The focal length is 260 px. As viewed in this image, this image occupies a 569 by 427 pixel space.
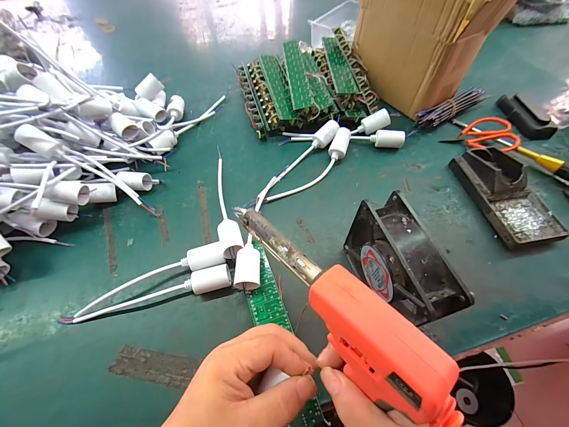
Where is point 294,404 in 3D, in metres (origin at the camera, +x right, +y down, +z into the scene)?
(0.007, 0.133, 0.183)

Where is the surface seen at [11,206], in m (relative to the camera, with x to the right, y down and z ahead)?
(-0.345, -0.009, 0.333)

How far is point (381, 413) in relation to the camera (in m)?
0.17

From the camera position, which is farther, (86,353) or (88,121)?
(88,121)

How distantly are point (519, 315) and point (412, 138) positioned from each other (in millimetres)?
307

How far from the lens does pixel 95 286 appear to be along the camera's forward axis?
0.33 m

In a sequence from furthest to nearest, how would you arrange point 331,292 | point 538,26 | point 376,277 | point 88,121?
point 538,26
point 88,121
point 376,277
point 331,292

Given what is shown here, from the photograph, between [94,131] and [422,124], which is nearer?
[94,131]

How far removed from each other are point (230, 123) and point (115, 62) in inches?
14.95

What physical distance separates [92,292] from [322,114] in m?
0.43

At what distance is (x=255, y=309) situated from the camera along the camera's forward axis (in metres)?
0.30

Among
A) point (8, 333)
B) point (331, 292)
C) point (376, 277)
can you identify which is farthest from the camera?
point (8, 333)

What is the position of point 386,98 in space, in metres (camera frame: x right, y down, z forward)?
(0.201, -0.226, 0.519)

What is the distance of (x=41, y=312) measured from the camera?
1.048ft

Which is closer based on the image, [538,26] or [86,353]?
[86,353]

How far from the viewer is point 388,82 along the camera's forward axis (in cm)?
49.1

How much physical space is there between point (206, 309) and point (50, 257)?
23.1cm

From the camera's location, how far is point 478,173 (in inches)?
15.90

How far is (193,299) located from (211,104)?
1.265 feet

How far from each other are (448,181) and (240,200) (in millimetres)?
328

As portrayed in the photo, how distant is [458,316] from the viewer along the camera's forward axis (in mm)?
315

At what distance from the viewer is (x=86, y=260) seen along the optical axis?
35.3 cm

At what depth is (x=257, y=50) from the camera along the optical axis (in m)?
0.64
